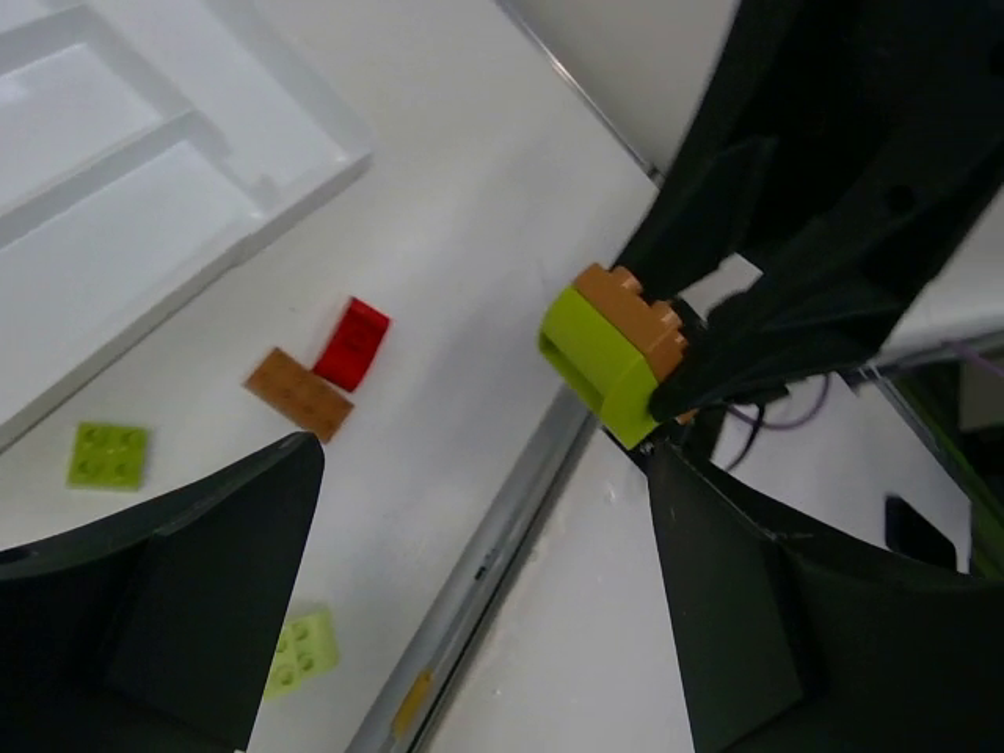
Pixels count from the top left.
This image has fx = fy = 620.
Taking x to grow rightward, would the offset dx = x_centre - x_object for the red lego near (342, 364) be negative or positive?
positive
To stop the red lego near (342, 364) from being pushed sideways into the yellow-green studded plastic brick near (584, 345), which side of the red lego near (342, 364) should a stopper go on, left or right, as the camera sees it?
right
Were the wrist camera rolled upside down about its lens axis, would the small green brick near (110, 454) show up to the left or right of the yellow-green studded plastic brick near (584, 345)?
right
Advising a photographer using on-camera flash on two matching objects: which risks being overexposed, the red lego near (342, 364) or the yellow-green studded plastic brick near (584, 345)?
the yellow-green studded plastic brick
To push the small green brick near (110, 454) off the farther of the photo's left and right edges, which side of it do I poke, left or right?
left
